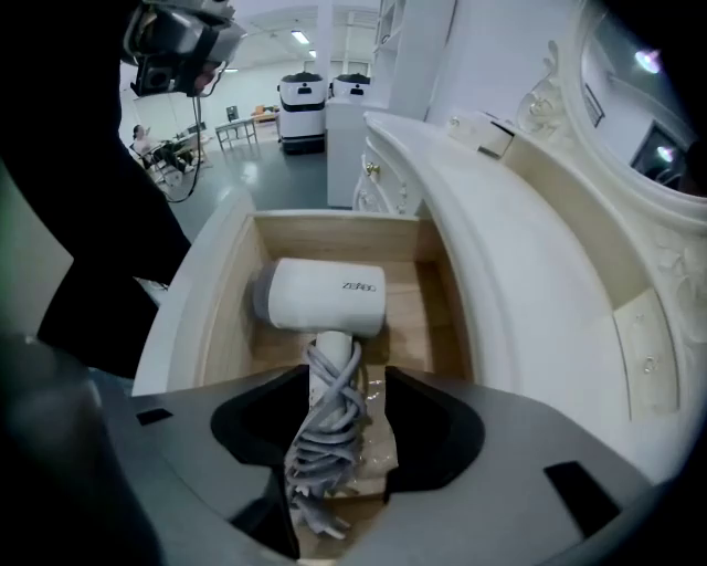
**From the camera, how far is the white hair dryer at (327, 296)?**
5.8 inches

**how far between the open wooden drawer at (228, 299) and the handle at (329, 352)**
4.0 inches

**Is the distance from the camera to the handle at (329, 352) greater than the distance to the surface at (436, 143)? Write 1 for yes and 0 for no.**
0

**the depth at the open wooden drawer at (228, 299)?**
5.0 inches

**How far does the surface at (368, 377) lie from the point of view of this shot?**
7.0 inches

